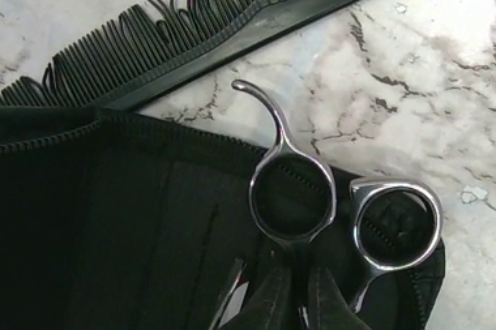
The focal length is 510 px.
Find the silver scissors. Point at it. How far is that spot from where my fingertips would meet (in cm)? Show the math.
Where the fingertips would meet: pixel (302, 279), depth ≈ 14.9 cm
Silver scissors: pixel (364, 189), depth ≈ 14.4 cm
Ahead = object depth - fingertip depth = 14.4 - 14.9 = -0.5 cm
Right of the fingertips ≈ 1.8 cm
Down from the fingertips ≈ -2.6 cm
Total distance = sqrt(ahead^2 + right^2 + down^2) = sqrt((-0.5)^2 + 1.8^2 + (-2.6)^2) = 3.2 cm
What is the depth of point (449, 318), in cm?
16.5
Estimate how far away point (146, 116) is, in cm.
14.2
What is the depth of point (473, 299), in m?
0.16
